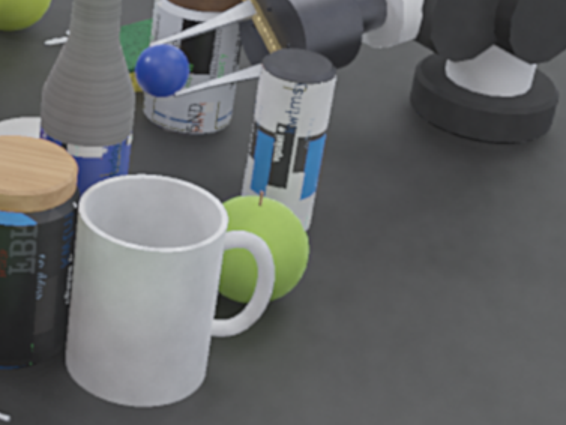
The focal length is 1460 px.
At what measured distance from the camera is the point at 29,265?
85.2cm

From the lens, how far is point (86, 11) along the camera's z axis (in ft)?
2.909

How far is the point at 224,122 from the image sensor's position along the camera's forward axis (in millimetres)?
1209

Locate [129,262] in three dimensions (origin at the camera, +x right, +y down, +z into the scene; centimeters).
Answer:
(-8.8, 2.8, 83.2)

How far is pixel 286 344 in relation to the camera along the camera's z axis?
96.3cm

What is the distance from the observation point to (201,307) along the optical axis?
86.8 cm

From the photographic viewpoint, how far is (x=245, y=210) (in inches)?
38.20

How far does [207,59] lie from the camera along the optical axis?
1164 millimetres

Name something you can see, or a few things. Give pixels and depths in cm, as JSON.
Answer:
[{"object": "jar", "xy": [9, 251], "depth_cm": 84.4}]

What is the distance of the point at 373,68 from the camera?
137.6 centimetres
